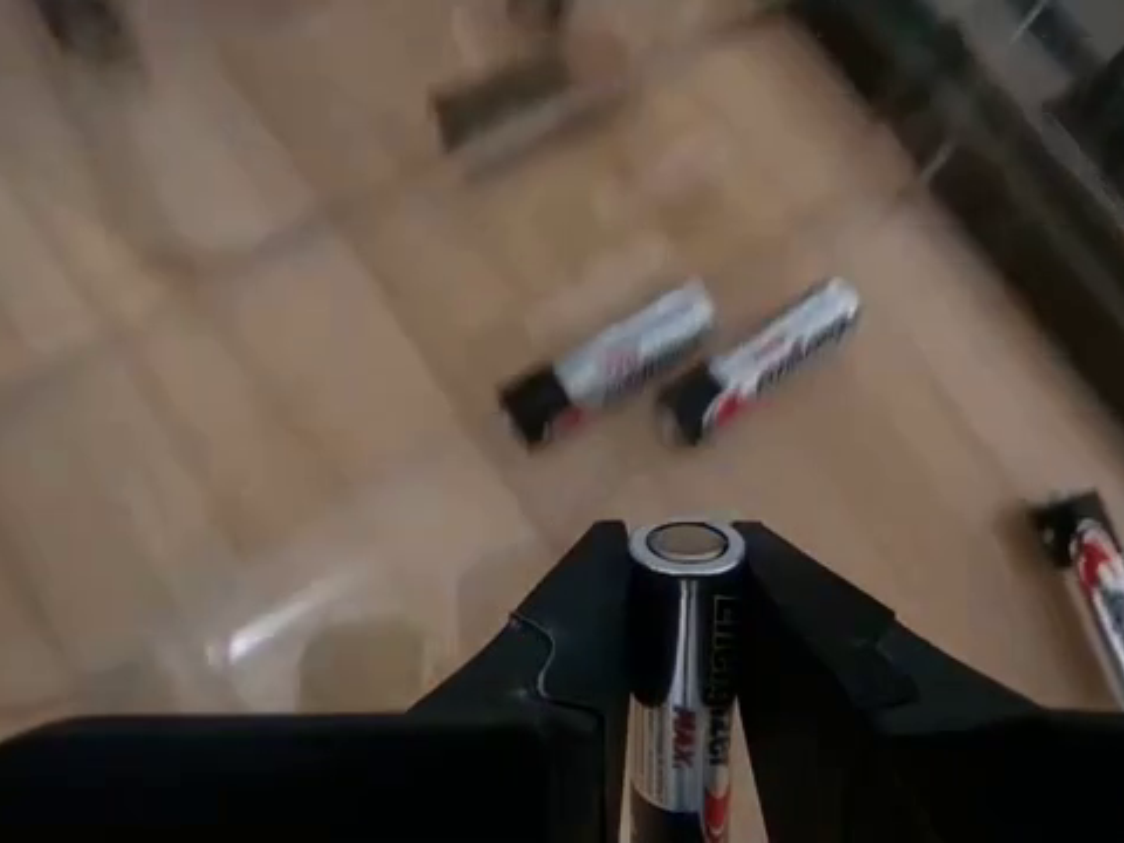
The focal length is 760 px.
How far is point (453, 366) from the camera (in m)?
0.175
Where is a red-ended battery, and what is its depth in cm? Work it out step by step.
Position in the image: (549, 399)
Endpoints: (513, 420), (712, 307)
Span in the image = √((712 - 513)² + (420 - 307)²) = 229 px
Real span ≈ 5.4 cm
Depth = focal length · real span / span in the image = 760 · 5.4 / 229 = 17.9 cm
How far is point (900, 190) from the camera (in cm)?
19.3
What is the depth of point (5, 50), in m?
0.183
